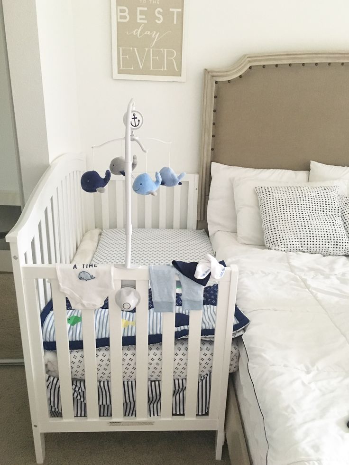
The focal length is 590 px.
Next: the quilted crib blanket at (132, 322) or the white pillow at (226, 194), which is closer to the camera?
The quilted crib blanket
Next: the white mobile pole at (127, 184) or the spot at pixel (288, 201), which is closer to the camera?
The white mobile pole at (127, 184)
Next: the spot at pixel (218, 375) or the spot at pixel (322, 76), which is closer to the camera?
The spot at pixel (218, 375)
Next: the spot at pixel (142, 213) or the wooden crib rail at (117, 359), which is closer to the camera?
The wooden crib rail at (117, 359)
how far away is the baby mobile at (126, 171) from the camera in this shot
(Unit: meters)
Approximately 2.08m
